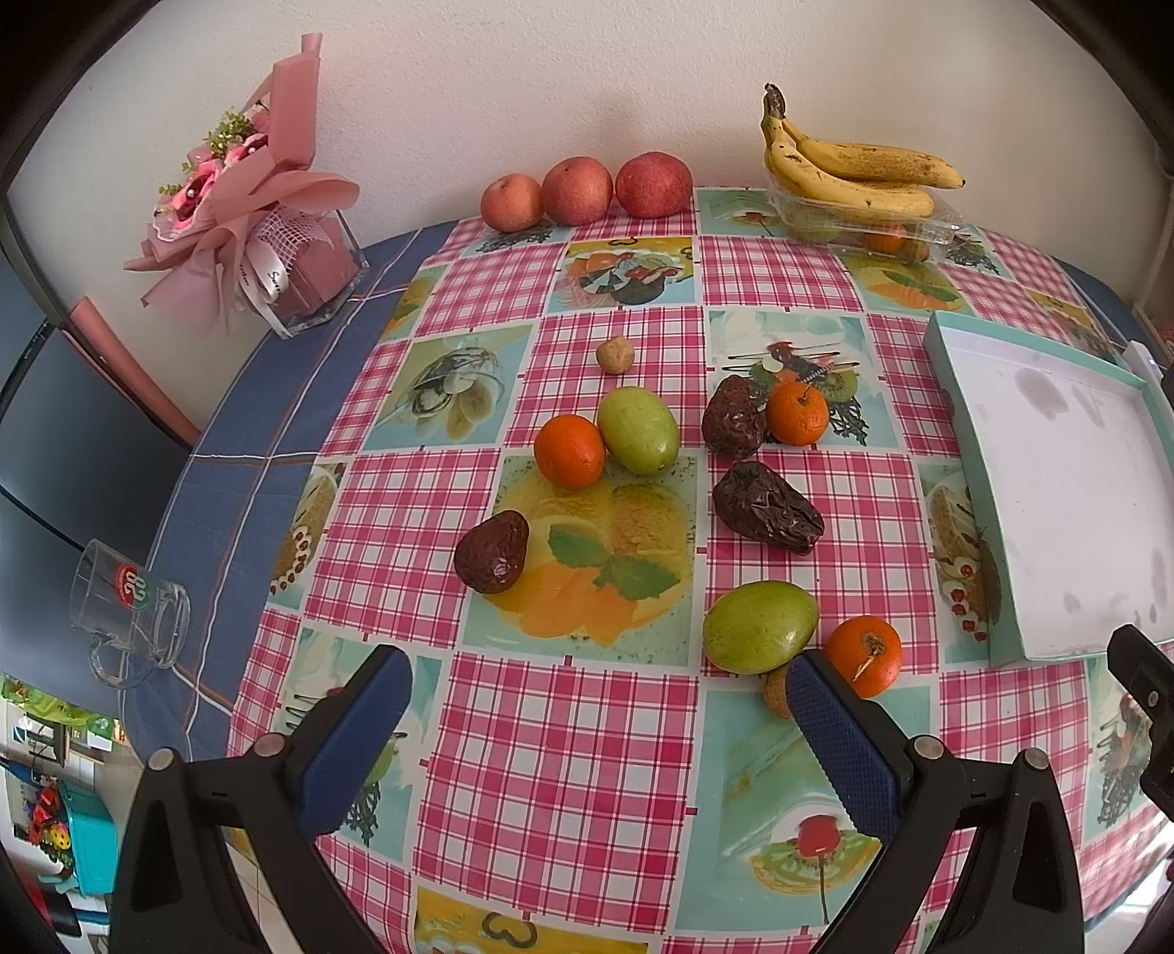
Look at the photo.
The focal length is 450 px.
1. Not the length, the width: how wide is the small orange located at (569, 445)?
About 0.037 metres.
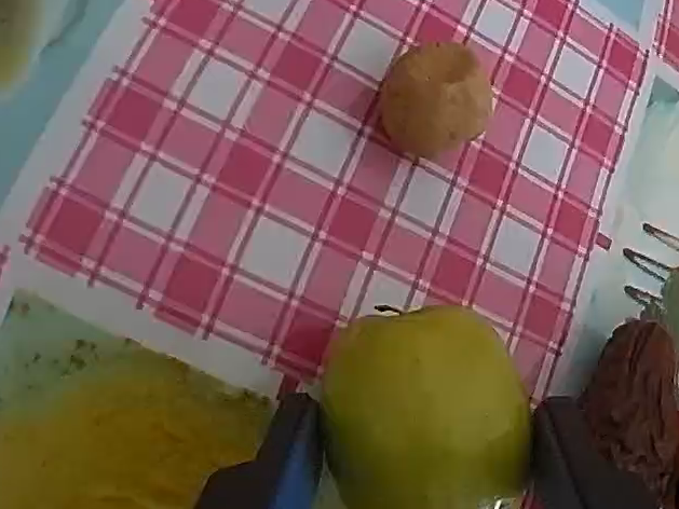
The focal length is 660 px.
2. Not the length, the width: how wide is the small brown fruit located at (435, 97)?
About 0.024 metres.
